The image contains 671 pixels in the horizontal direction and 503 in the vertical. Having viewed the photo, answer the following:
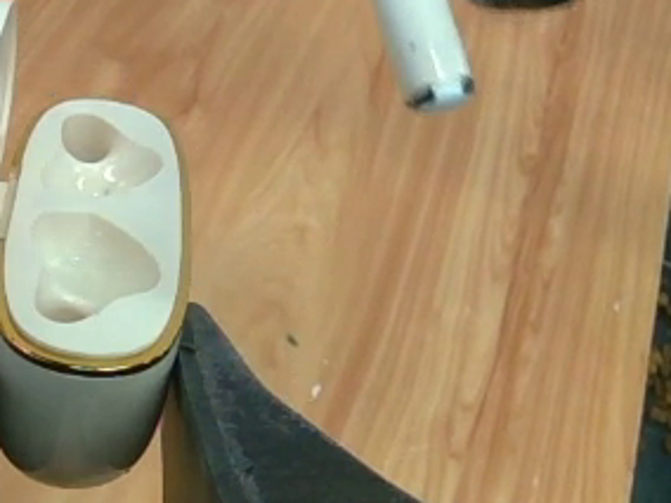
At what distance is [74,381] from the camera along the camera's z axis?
0.104 meters

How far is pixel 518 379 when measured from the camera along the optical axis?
495 millimetres

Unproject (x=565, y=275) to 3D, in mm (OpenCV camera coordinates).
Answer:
(108, 11, 539)

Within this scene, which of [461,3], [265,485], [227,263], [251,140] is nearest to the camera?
[265,485]

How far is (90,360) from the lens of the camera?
10.4 centimetres

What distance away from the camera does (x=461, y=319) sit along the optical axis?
505 millimetres

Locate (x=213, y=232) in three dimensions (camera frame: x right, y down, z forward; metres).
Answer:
(-0.059, -0.009, 0.490)

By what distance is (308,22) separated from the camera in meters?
0.596

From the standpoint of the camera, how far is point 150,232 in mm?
118

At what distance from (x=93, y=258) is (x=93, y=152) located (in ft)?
0.064

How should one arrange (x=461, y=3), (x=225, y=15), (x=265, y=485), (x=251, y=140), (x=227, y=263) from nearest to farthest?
1. (x=265, y=485)
2. (x=227, y=263)
3. (x=251, y=140)
4. (x=225, y=15)
5. (x=461, y=3)

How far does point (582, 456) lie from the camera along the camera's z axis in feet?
1.577

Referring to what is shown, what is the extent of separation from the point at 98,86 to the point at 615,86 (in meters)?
0.303

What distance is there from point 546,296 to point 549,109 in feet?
0.426

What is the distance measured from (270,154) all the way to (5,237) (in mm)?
421

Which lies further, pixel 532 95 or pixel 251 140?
pixel 532 95

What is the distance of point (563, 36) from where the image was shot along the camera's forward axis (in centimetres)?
65.0

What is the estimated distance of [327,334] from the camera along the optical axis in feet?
1.563

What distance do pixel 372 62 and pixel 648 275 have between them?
0.589ft

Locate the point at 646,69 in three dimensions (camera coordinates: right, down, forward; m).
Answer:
(0.176, -0.108, 0.652)

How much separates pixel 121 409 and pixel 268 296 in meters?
0.369

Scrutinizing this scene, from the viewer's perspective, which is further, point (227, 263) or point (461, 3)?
point (461, 3)
